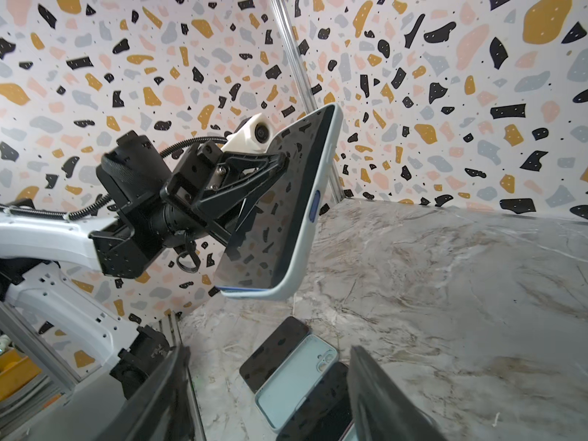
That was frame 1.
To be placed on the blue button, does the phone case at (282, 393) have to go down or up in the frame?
up
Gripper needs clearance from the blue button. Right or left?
left
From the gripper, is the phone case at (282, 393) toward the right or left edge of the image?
right
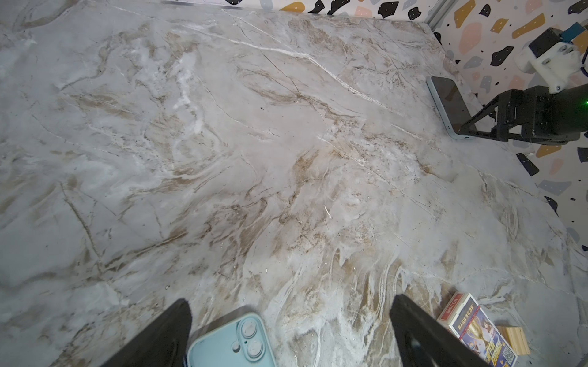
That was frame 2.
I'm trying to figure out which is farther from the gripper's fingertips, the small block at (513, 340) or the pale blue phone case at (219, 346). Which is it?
the small block
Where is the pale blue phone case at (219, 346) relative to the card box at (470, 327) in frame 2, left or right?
left
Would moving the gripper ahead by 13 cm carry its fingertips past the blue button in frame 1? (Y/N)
Y
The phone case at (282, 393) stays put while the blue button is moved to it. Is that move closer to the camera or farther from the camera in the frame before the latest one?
farther
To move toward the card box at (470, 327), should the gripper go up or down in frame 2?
down
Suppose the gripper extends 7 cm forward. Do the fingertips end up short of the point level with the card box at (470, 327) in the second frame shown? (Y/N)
Y
